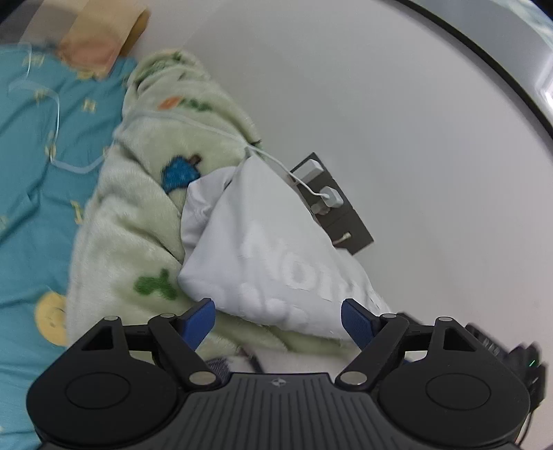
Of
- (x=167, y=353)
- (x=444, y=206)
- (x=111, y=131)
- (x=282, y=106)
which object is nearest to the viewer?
(x=167, y=353)

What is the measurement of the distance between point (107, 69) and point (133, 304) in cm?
74.3

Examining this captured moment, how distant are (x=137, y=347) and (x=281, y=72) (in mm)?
732

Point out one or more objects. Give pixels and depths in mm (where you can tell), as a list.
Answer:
- pale green fleece blanket (138,221): 216 mm
- folded white garment (269,256)
- grey wall socket plate (336,220)
- teal patterned sheet (31,180)

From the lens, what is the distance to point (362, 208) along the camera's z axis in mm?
579

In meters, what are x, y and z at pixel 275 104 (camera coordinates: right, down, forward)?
(-0.009, -0.370, 0.624)

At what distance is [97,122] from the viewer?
402mm

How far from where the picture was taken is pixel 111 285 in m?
0.187

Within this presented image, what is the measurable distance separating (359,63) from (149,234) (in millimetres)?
625

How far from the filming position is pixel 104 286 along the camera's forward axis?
0.186 m

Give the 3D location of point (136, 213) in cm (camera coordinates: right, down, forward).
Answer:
(-13.7, -2.8, 22.0)

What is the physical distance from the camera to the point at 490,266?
1.470 feet

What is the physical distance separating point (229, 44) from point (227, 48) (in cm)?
2.2

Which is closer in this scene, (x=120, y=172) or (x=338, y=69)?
(x=120, y=172)

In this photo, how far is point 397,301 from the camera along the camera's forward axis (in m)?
0.572

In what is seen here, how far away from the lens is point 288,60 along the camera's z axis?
59.1 cm

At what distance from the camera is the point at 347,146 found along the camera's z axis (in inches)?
22.62

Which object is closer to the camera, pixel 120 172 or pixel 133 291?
pixel 133 291
